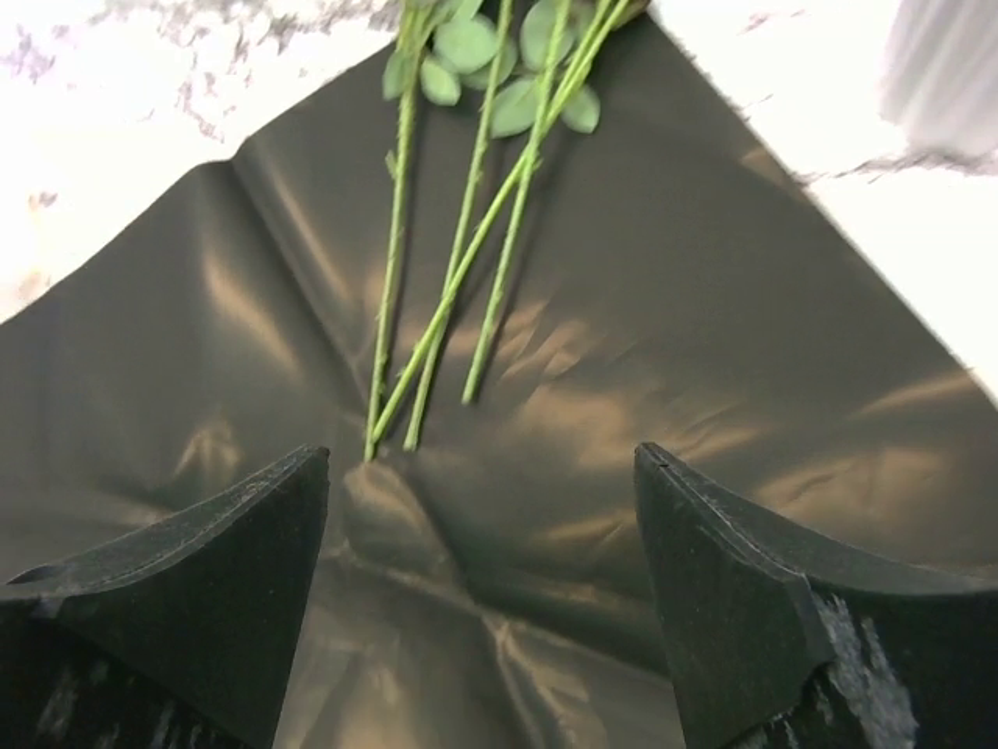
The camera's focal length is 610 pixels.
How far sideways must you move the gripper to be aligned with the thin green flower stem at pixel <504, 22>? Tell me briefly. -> Estimate: 0.9 cm to the right.
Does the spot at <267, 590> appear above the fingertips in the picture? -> No.
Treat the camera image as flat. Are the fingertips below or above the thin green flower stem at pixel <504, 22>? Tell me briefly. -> The fingertips appear below the thin green flower stem at pixel <504, 22> in the camera image.
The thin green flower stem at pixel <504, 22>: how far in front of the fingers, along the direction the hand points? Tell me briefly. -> Approx. 31.6 cm.
